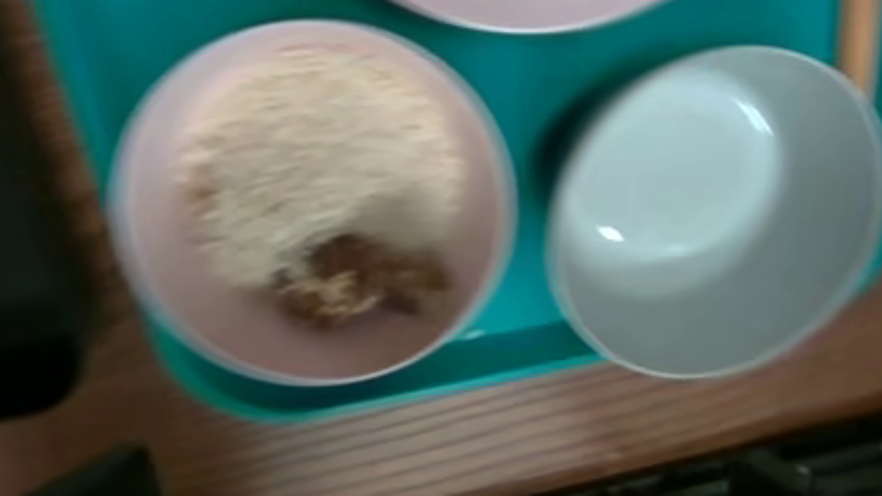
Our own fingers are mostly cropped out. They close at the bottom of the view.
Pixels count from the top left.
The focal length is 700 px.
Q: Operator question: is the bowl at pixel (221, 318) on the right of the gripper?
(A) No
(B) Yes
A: A
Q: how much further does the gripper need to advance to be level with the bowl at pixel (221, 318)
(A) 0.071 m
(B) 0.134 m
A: B
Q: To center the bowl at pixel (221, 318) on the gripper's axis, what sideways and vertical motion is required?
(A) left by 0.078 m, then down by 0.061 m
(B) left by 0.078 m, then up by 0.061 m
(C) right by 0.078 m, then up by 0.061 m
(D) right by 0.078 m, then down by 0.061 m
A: A
